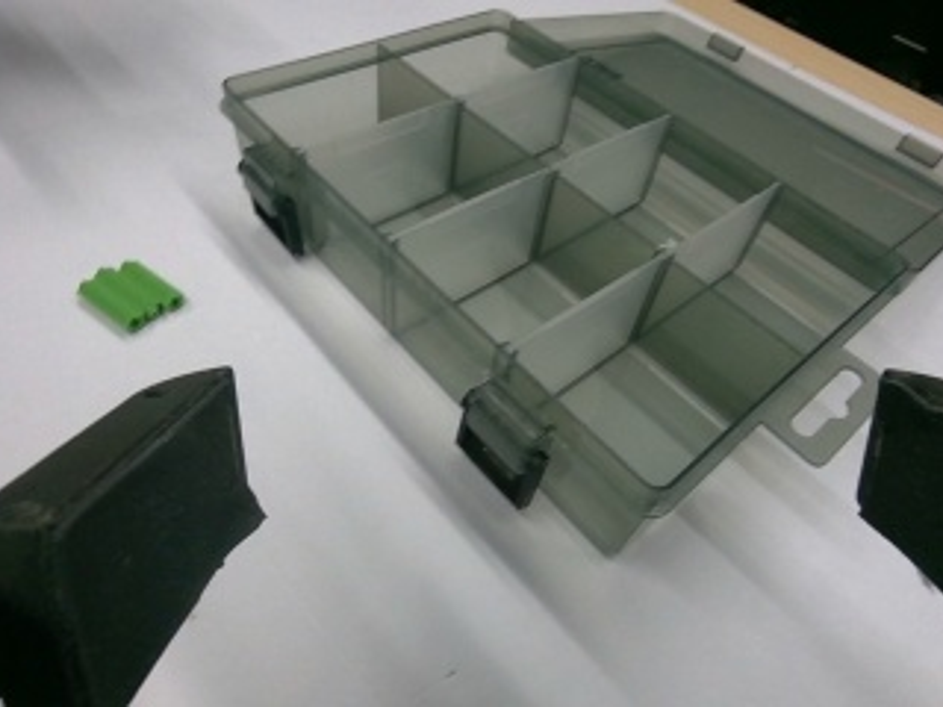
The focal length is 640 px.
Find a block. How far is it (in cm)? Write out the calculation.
Position in the image: (131, 296)
Opposite edges: (113, 318), (148, 271)
Span in the image = sqrt((148 - 113)^2 + (318 - 271)^2) = 59 px
Physical span ≈ 1.9 cm
Distance from the camera = focal length * physical span / span in the image = 640 * 1.9 / 59 = 20.6 cm
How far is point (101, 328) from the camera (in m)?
0.197
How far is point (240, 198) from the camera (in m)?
0.242
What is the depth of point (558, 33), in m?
0.320
